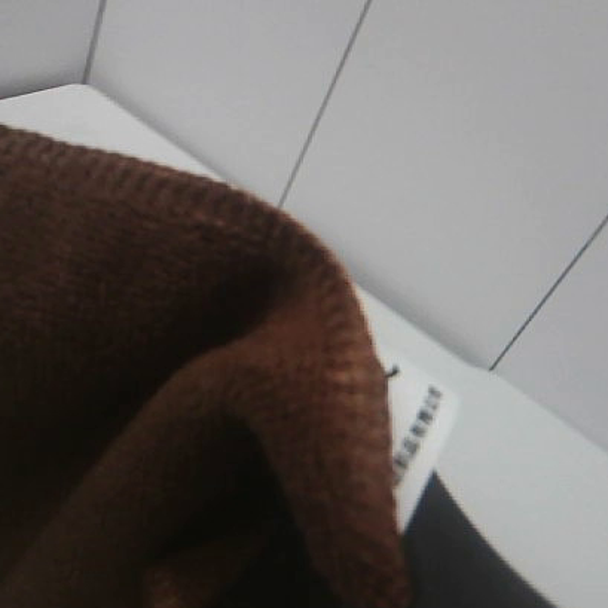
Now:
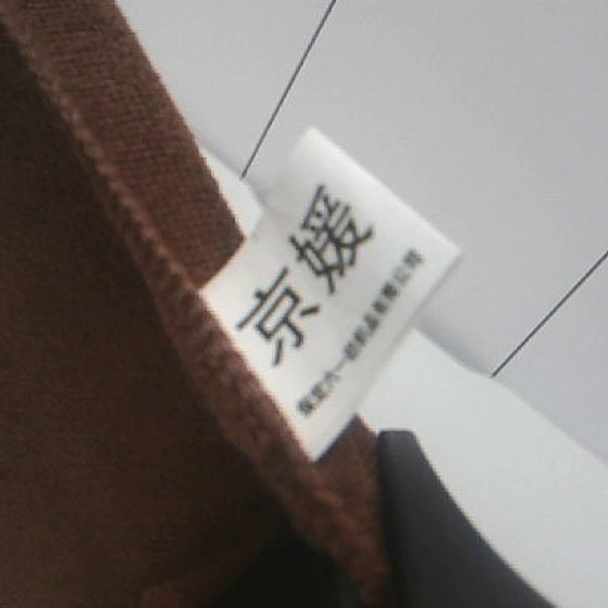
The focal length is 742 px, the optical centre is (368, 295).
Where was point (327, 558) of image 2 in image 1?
on the gripper
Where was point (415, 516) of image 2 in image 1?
on the gripper
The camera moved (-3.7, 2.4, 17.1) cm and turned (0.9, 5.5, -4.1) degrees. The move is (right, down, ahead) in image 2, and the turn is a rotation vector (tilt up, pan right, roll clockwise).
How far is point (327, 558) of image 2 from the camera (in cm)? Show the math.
Match in image 1: it moves with the camera, so can't triangulate
Estimated depth: about 7.9 cm
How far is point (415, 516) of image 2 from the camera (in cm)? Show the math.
Match in image 1: it moves with the camera, so can't triangulate
Estimated depth: about 8.7 cm
